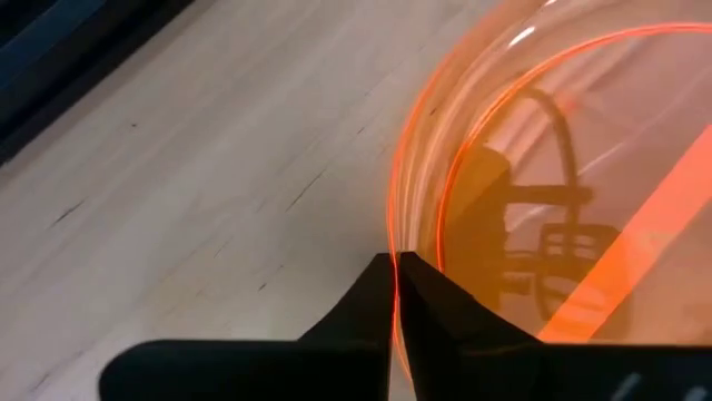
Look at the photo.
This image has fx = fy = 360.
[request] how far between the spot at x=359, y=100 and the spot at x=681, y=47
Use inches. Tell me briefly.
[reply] roughly 3.8 inches
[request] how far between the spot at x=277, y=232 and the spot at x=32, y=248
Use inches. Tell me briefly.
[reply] roughly 2.4 inches
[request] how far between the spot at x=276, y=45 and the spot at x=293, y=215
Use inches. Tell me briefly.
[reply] roughly 1.8 inches
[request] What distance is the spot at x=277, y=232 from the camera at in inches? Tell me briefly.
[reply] Looks like 3.8 inches.
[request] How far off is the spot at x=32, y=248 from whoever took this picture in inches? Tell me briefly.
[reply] About 3.6 inches from the camera.
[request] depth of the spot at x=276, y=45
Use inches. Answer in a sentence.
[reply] It's about 3.7 inches away.
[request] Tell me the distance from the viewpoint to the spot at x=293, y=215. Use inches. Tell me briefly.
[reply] Looks like 3.8 inches.
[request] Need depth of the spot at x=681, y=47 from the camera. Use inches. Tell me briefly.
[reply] About 4.2 inches.
